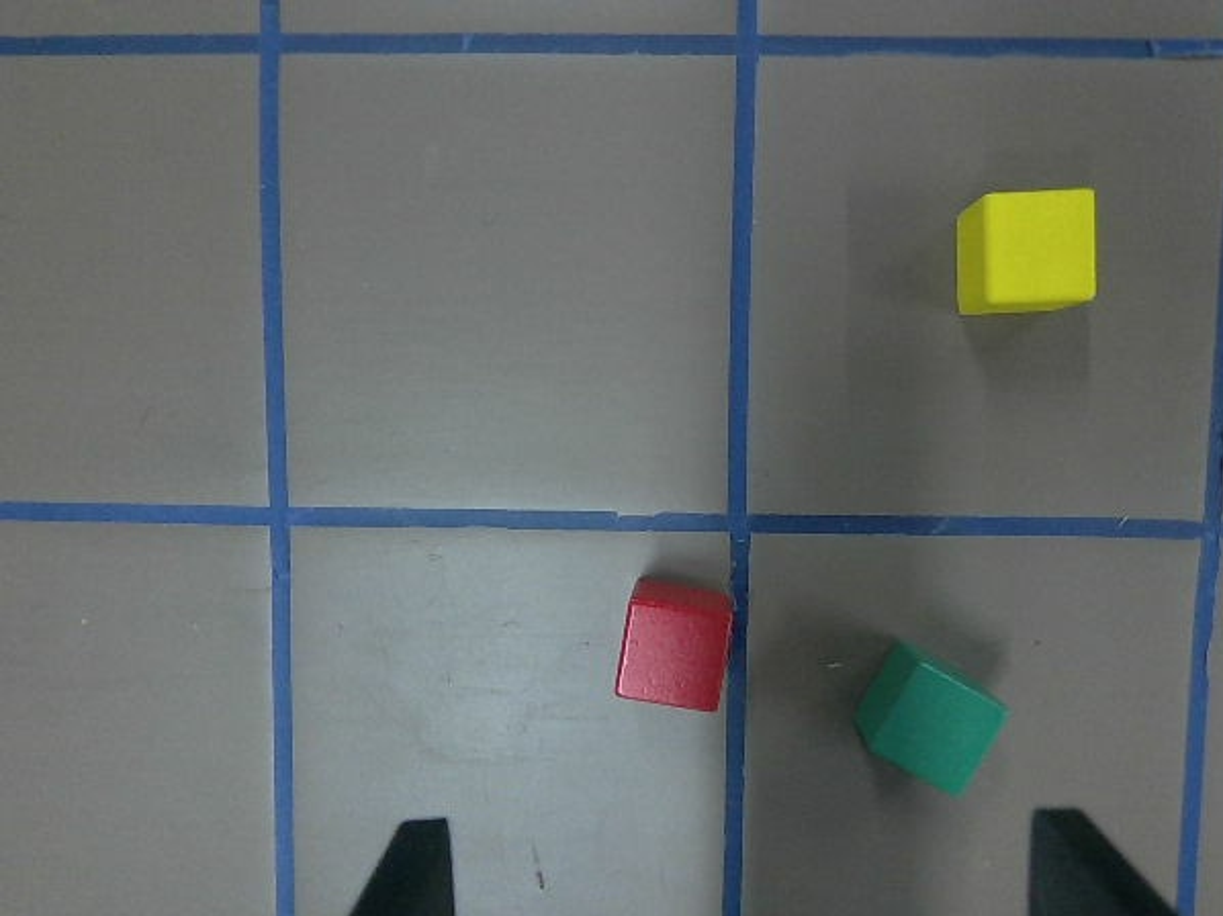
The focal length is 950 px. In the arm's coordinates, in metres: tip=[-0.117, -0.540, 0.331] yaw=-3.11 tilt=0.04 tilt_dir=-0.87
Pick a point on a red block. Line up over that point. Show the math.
Red block: pixel (680, 624)
Spot straight below the gripper: (702, 559)
Offset right in the image ~ -0.011 m
Offset up in the image ~ -0.024 m
Image right, in the arm's axes = (cos(yaw), sin(yaw)) = (cos(-3.11), sin(-3.11)) = (-1.000, -0.032)
Image up, in the arm's axes = (-sin(yaw), cos(yaw)) = (0.032, -1.000)
Move = offset right * image right + offset up * image up = -0.011 * (-1.000, -0.032) + (-0.024) * (0.032, -1.000) = (0.010, 0.024) m
Goal = tip + move = (-0.117, -0.540) + (0.010, 0.024) = (-0.107, -0.516) m
Length of the move = sqrt(0.010**2 + 0.024**2) = 0.026 m
Lined up before moving (within 0.02 m)? 0.026 >= 0.02, so no
